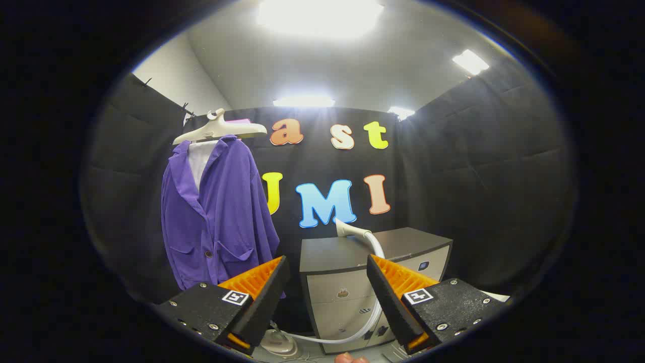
By my estimate, the purple jacket at column 219, row 212 is three hundred sixty-four millimetres from the camera.
The estimated depth of the grey drawer cabinet at column 327, row 251 from the camera is five hundred two millimetres.
As the crow flies, the grey drawer cabinet at column 327, row 251 to the purple jacket at column 219, row 212 is three hundred fifty-six millimetres.
